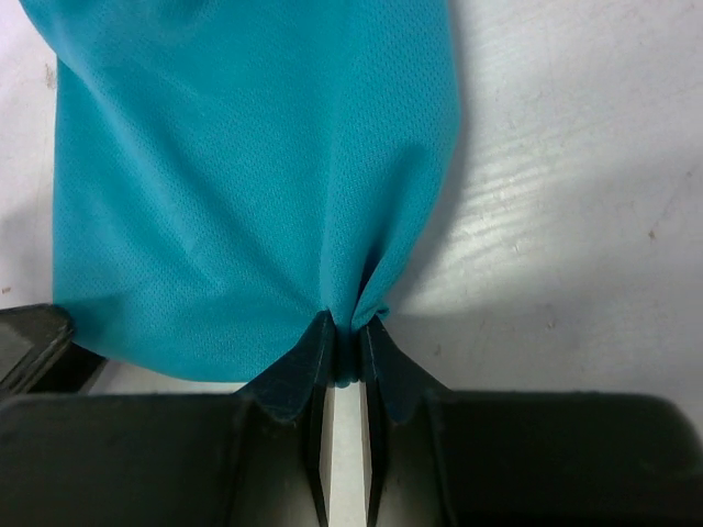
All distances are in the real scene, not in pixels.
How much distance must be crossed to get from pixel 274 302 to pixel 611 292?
4.10 inches

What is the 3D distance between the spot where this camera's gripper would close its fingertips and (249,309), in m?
0.03

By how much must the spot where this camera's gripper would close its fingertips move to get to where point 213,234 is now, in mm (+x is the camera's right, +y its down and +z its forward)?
(-44, -28, 1)

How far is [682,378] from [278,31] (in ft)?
0.53

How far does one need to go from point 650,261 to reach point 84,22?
21.0 centimetres

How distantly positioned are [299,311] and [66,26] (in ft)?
0.47

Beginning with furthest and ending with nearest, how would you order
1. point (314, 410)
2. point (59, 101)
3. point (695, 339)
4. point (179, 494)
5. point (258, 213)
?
point (59, 101)
point (258, 213)
point (695, 339)
point (314, 410)
point (179, 494)

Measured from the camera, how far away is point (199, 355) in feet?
0.53

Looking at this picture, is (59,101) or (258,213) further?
(59,101)

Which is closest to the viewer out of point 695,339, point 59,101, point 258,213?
point 695,339

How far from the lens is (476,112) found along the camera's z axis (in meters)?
0.14

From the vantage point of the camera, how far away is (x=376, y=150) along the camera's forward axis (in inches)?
5.04

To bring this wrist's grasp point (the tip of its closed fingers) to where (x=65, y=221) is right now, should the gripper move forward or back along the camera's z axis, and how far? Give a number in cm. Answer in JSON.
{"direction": "forward", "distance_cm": 2.1}

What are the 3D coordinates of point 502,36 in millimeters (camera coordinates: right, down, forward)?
(46, -68, 130)

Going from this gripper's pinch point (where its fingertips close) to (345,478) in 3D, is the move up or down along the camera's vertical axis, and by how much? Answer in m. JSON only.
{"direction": "down", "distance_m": 0.065}

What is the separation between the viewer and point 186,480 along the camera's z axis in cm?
3.0

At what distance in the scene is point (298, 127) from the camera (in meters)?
0.14

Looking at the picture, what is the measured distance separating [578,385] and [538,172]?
0.214ft

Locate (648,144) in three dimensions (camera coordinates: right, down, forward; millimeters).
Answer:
(82, -32, 116)

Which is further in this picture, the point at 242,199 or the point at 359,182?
the point at 242,199

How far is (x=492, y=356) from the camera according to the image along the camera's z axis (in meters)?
0.14

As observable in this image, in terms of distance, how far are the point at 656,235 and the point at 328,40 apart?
11.3 centimetres

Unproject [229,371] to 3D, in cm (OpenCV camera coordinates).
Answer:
(-4.5, 4.1, 16.0)

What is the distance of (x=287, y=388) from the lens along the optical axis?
0.08 m

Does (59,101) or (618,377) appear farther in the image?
(59,101)

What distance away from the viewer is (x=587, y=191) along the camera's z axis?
124mm

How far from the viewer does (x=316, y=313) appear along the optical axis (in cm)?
13.9
